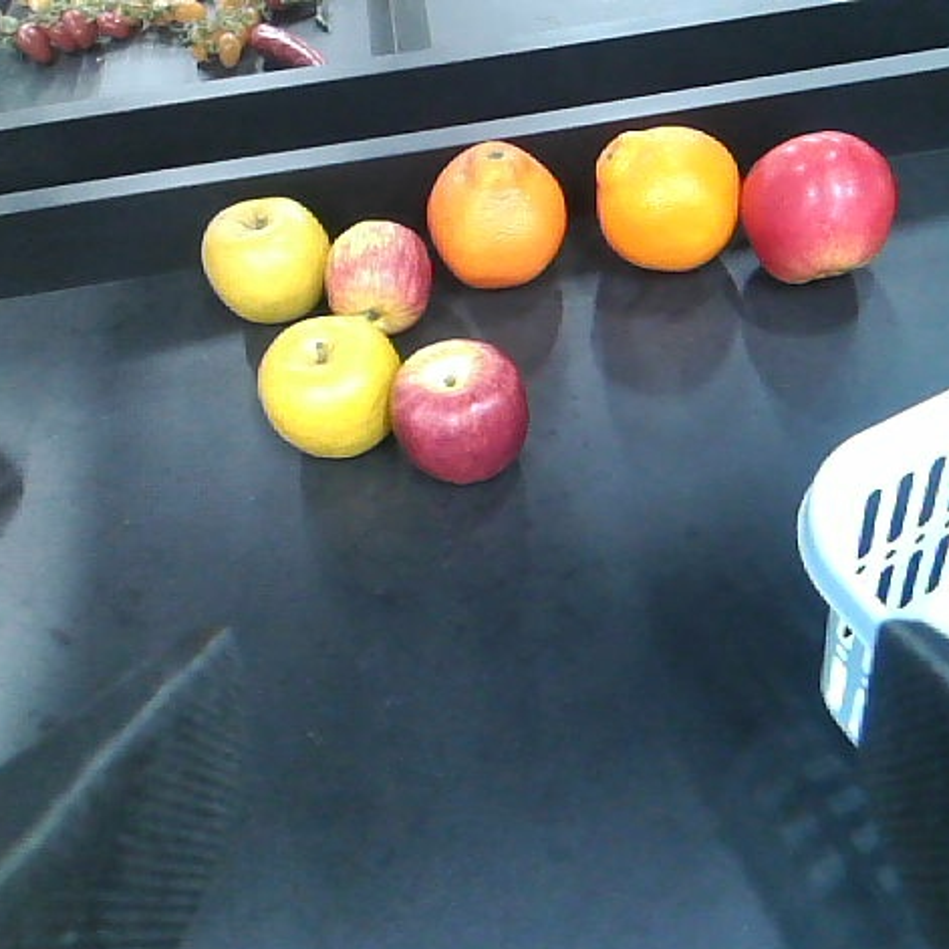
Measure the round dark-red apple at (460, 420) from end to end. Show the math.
Actual span ≈ 7.9 cm
Endpoints: (460, 339), (460, 482)
Span in pixels = 482 - 339 = 143 px
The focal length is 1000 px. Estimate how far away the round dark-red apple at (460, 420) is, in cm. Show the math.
Distance from the camera = focal length · actual span / span in pixels = 1000 · 7.9 / 143 = 55.2 cm
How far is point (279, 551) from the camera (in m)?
0.554
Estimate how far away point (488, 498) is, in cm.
56.8
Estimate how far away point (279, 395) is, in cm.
55.6
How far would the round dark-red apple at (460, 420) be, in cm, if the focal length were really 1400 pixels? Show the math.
Distance from the camera = focal length · actual span / span in pixels = 1400 · 7.9 / 143 = 77.3 cm
